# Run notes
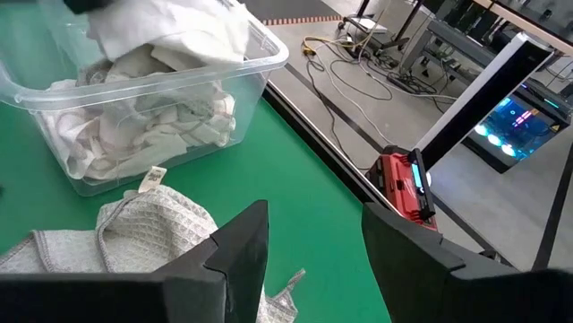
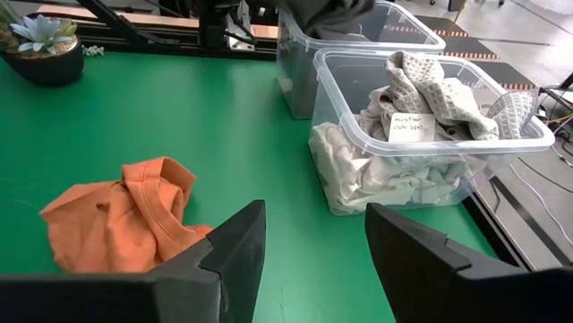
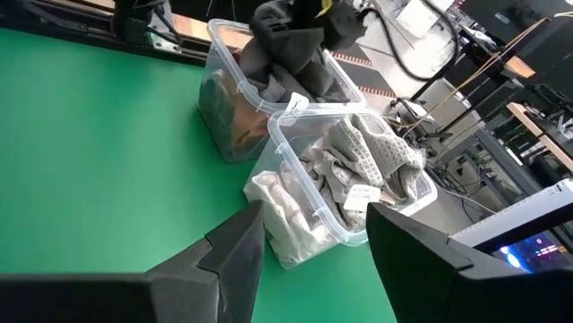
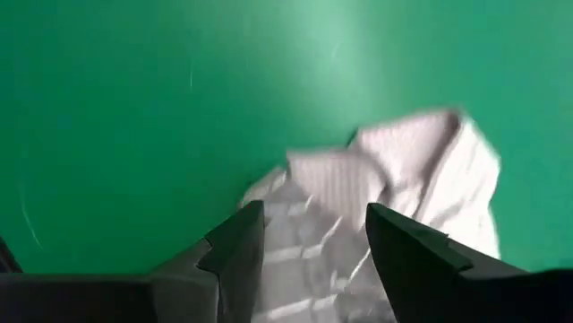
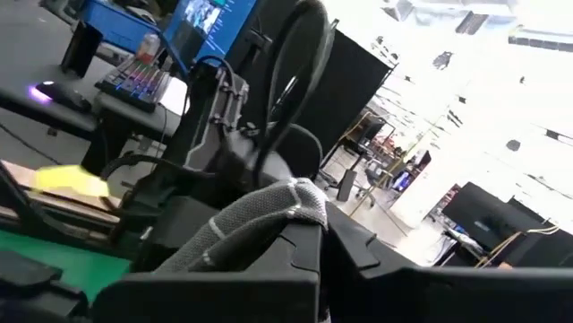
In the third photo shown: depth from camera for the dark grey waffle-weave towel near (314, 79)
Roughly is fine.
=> The dark grey waffle-weave towel near (314, 79) lies at roughly 0.37 metres from the camera.
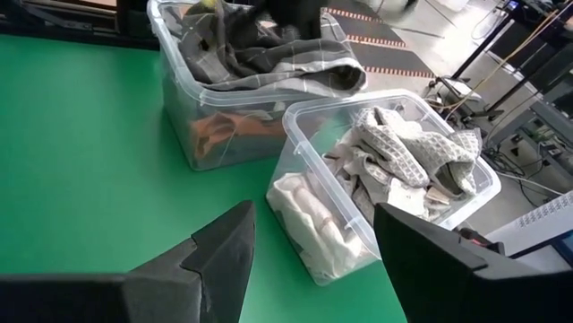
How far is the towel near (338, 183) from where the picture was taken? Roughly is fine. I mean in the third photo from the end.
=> The distance between the lens and the towel near (338, 183) is 0.26 metres.
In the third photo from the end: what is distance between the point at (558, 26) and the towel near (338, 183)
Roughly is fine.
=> In the real scene, the point at (558, 26) and the towel near (338, 183) are separated by 0.24 metres, point to point.
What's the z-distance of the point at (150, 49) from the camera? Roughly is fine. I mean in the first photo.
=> From the look of it, the point at (150, 49) is 0.26 metres from the camera.
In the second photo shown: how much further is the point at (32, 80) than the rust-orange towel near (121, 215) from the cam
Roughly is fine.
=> Depth-wise, the point at (32, 80) exceeds the rust-orange towel near (121, 215) by 0.19 metres.
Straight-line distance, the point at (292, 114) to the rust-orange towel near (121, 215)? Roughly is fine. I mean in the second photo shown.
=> Going straight from the point at (292, 114) to the rust-orange towel near (121, 215) covers 0.33 metres.
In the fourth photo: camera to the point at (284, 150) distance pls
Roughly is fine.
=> Relative to the camera, the point at (284, 150) sits at a depth of 0.27 metres.
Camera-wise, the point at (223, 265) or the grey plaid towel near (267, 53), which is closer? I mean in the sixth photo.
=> Comparing how far the point at (223, 265) and the grey plaid towel near (267, 53) are from the camera, the nearer is the point at (223, 265).
